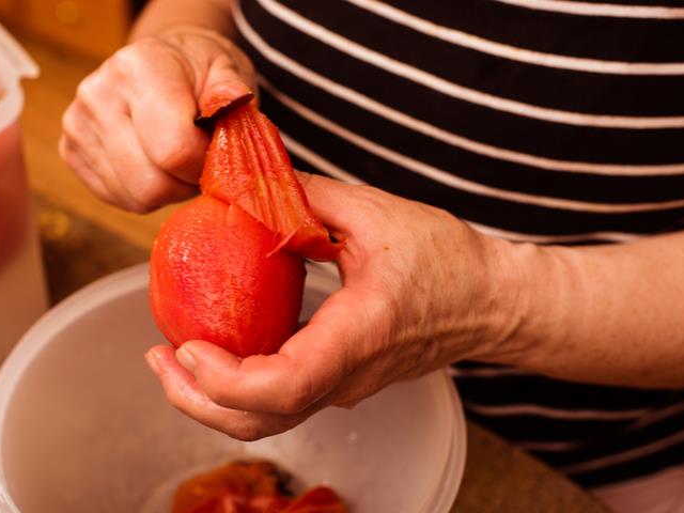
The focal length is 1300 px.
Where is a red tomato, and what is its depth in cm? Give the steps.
Pixel: (224, 279)
Endpoints: (160, 228), (291, 335)
Span in pixels = √((291 − 160)² + (335 − 228)²) = 169 px
Real span ≈ 6.5 cm
Distance = focal length × real span / span in pixels = 1300 × 6.5 / 169 = 50.0 cm
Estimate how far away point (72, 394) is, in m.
0.636
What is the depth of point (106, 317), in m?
0.644
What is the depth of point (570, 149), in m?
0.643
